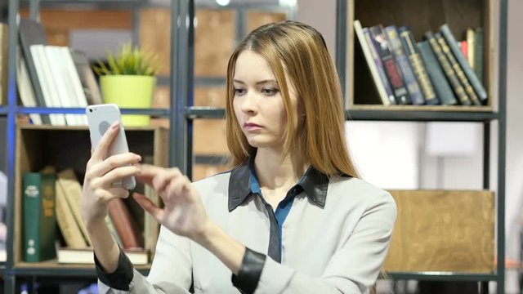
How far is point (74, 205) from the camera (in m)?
2.586
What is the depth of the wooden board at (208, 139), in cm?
552.0
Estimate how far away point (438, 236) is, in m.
2.467
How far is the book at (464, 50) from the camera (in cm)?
254.5
